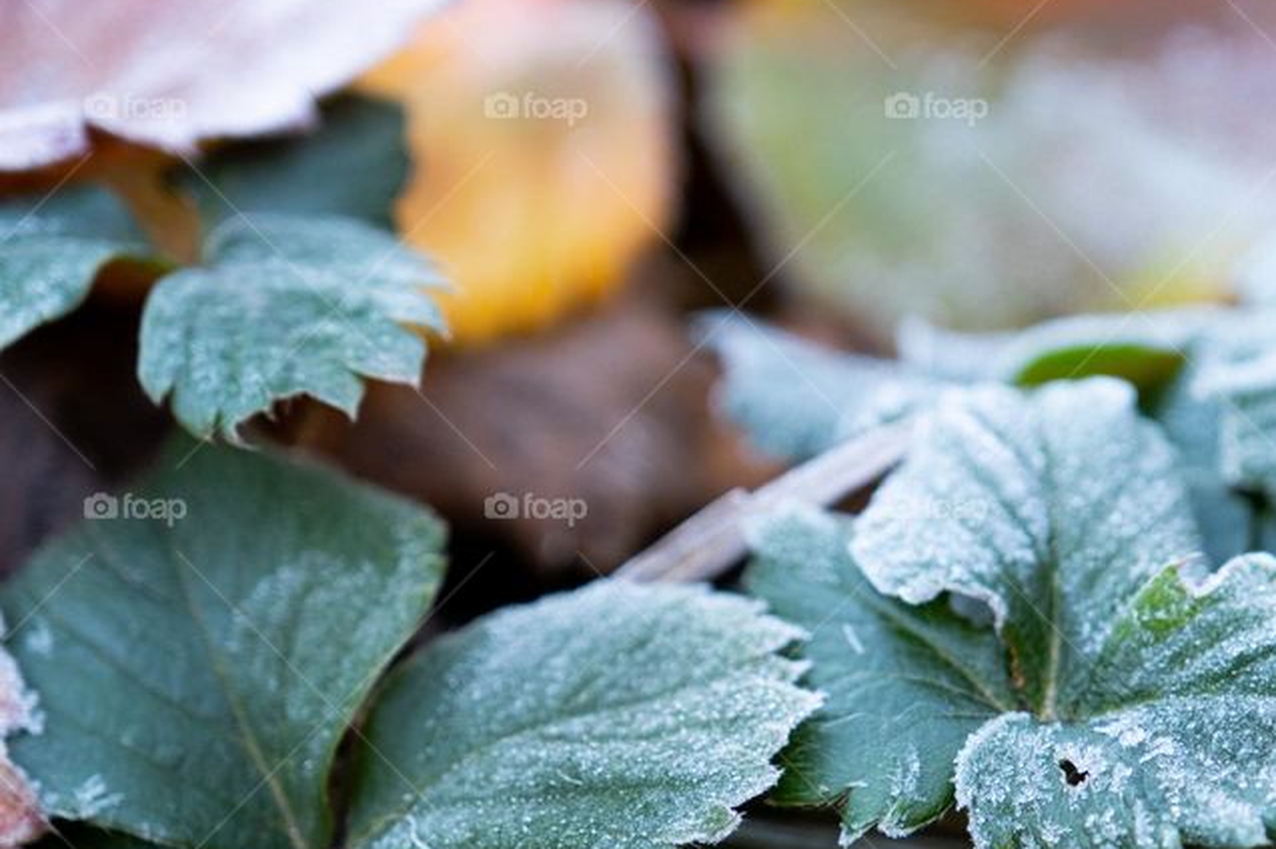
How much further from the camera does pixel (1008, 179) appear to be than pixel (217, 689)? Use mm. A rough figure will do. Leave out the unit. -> 96
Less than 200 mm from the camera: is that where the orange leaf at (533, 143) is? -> No
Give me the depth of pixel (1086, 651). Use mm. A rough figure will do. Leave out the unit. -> 205
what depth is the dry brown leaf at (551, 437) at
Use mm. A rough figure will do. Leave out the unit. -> 281
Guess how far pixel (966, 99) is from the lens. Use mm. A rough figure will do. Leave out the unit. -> 324
